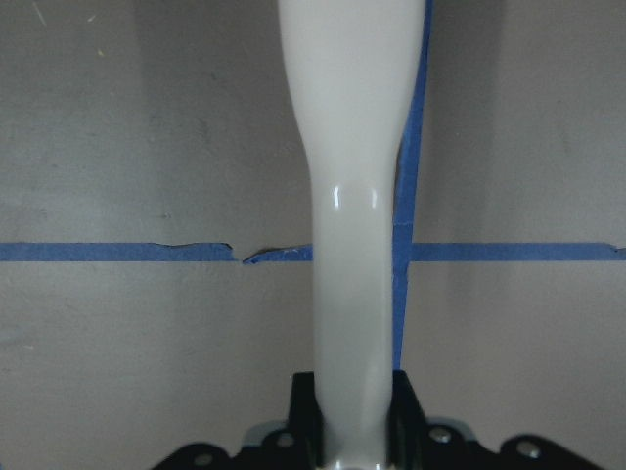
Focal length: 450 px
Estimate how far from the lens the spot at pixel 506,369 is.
253 mm
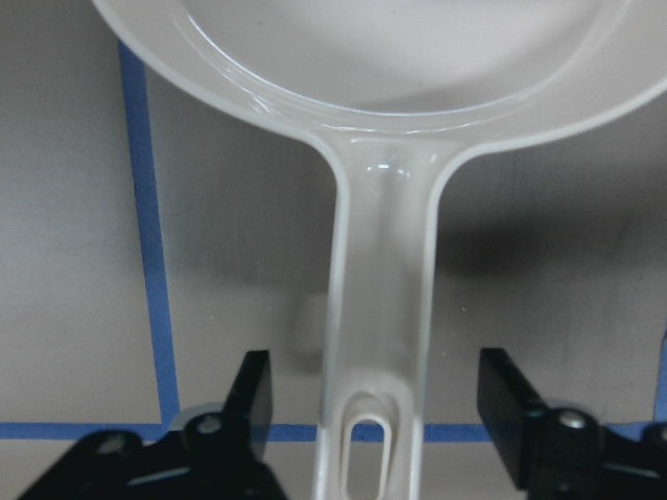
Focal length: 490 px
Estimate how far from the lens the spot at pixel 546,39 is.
190 mm
